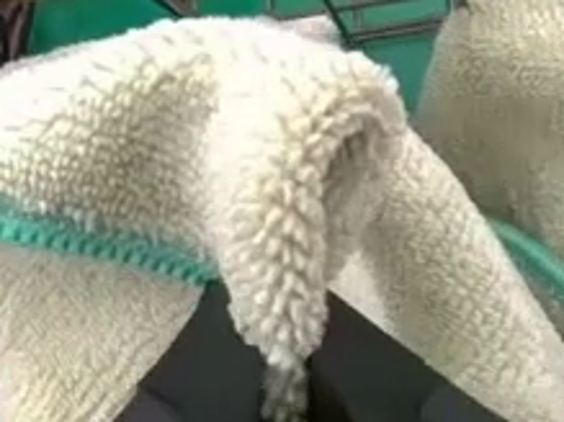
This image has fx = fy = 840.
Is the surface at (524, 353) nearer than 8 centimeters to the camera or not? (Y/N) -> N
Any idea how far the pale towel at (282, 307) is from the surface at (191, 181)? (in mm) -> approximately 22 millimeters
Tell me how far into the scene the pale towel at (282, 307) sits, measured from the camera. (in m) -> approximately 0.085 meters
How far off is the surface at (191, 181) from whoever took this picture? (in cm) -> approximately 9.9 centimeters
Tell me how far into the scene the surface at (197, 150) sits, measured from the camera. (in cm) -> approximately 9.9 centimeters
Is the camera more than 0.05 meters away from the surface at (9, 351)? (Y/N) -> Y
